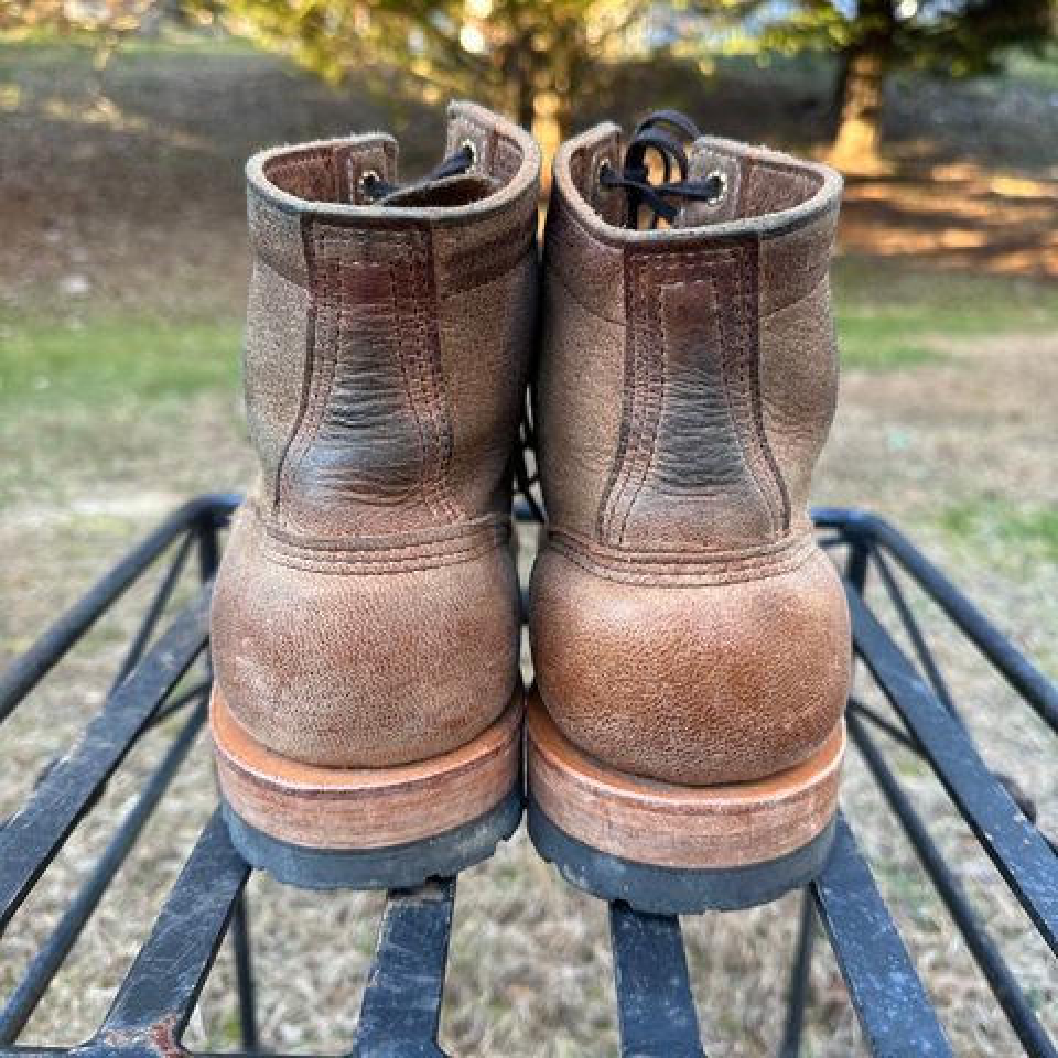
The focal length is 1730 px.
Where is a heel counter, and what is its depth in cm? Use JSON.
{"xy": [693, 668], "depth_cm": 42.8}
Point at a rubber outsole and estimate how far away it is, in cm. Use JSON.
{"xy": [675, 878], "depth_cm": 44.1}
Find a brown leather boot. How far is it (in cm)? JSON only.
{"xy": [688, 523], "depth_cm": 42.9}
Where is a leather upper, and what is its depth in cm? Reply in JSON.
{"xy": [378, 448], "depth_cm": 42.1}
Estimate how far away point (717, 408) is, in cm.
42.2
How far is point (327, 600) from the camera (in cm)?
42.8
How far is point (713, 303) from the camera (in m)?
0.41
